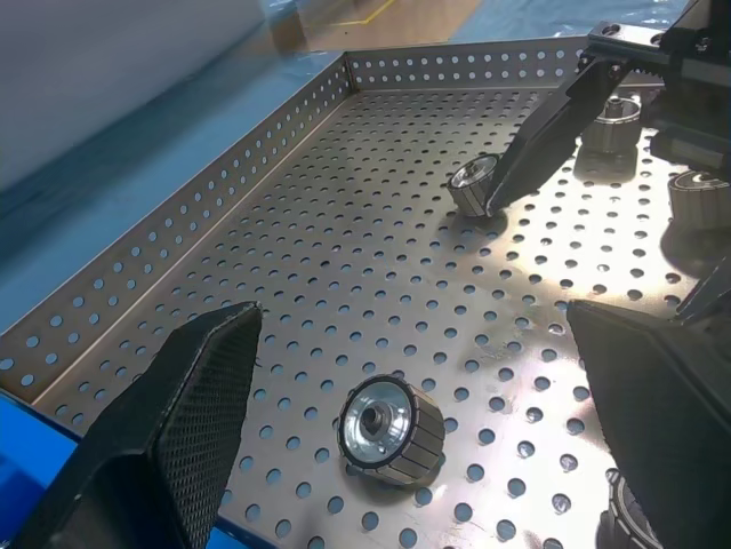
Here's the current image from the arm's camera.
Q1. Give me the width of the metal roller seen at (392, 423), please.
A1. Something like 4.0cm.

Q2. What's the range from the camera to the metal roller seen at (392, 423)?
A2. Close to 16.4cm.

